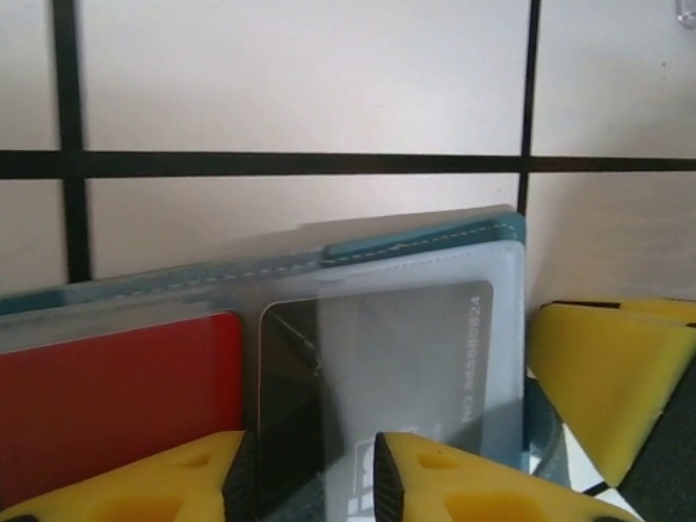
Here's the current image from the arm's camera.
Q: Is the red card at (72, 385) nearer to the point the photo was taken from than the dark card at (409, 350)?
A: Yes.
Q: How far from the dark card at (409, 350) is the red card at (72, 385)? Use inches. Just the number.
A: 2.4
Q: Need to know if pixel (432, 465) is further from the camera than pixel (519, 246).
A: No.
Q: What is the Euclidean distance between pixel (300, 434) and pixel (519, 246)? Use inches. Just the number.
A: 2.5
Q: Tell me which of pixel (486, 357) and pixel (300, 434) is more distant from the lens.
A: pixel (486, 357)
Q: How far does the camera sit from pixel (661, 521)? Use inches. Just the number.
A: 4.3
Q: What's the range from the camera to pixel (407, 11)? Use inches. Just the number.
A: 4.2
